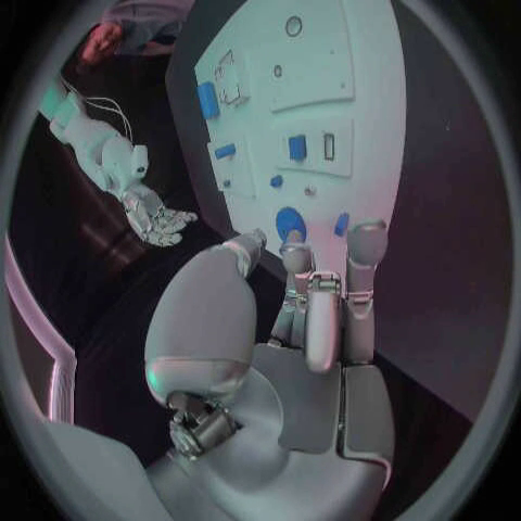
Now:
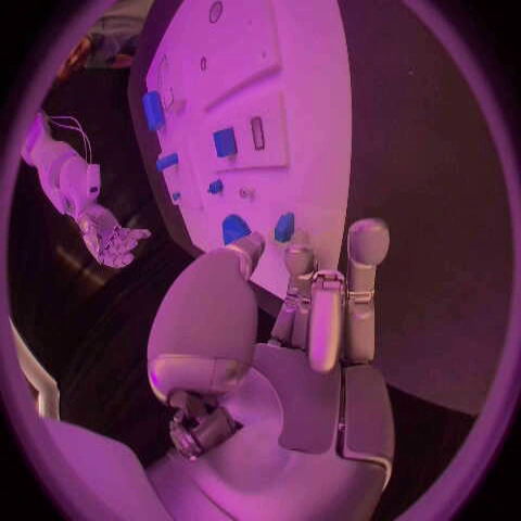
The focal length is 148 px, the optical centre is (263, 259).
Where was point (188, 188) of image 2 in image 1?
[241, 177]
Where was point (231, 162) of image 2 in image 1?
[298, 163]
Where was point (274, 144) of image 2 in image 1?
[342, 159]
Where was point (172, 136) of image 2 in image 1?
[226, 127]
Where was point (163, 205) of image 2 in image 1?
[200, 190]
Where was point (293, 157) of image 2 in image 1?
[356, 172]
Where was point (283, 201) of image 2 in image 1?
[342, 204]
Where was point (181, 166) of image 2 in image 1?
[237, 157]
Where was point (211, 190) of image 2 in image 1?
[273, 184]
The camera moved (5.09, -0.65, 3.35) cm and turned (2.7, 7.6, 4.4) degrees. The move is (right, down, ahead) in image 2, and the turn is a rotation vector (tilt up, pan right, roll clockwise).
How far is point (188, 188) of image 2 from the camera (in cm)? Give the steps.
Same point in image 1: (241, 177)
Lens distortion: too large to triangulate
Depth by eye ≈ 24.1 cm
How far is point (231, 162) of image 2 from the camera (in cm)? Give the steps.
Same point in image 1: (298, 163)
Lens distortion: too large to triangulate
Depth by eye ≈ 15.5 cm
